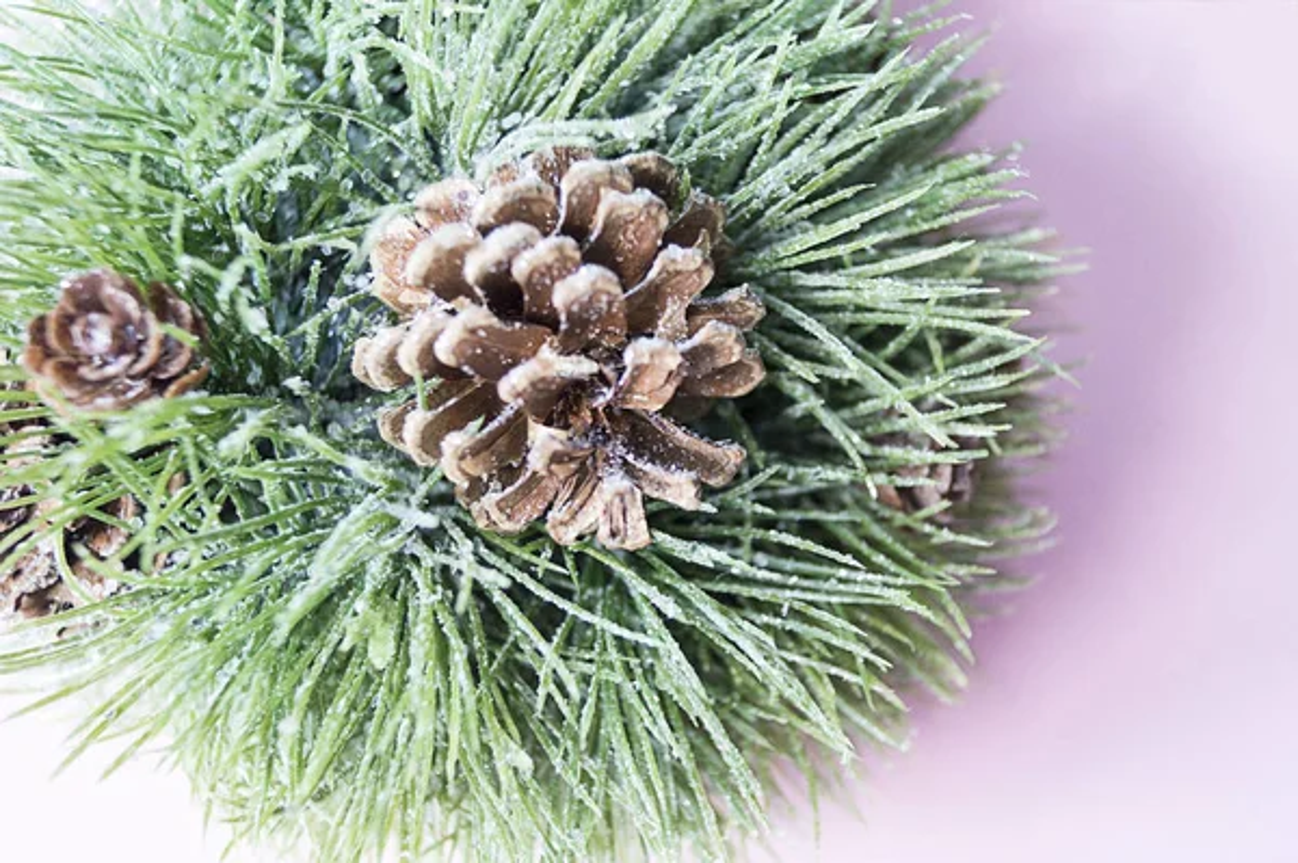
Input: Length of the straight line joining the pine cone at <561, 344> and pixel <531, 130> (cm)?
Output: About 3.0 centimetres.
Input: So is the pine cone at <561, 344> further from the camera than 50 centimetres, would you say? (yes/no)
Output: no
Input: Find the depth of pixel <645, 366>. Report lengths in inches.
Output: Its depth is about 9.3 inches.
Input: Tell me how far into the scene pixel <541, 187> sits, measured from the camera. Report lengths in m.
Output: I'd say 0.235 metres.
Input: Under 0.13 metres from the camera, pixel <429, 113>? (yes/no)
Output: no
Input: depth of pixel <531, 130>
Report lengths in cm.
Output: About 24.3 centimetres from the camera.
